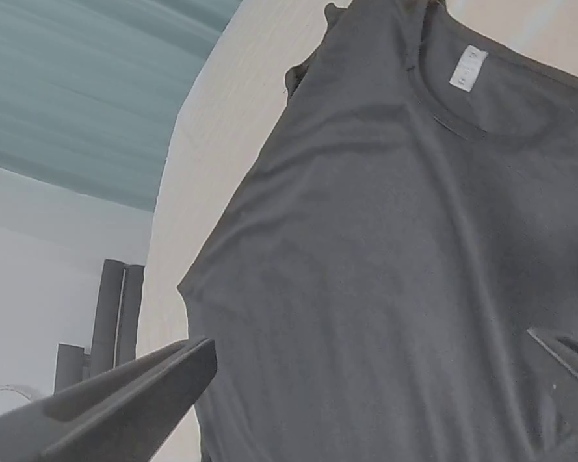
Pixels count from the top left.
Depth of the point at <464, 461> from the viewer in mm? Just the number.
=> 153
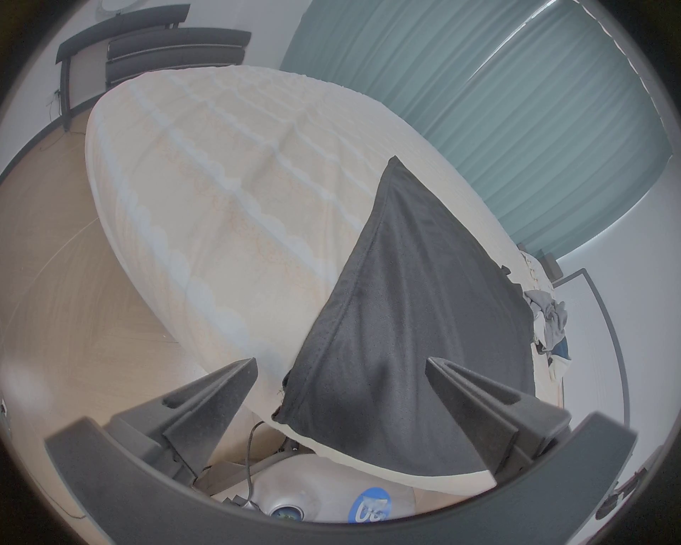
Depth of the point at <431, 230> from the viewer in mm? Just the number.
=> 269
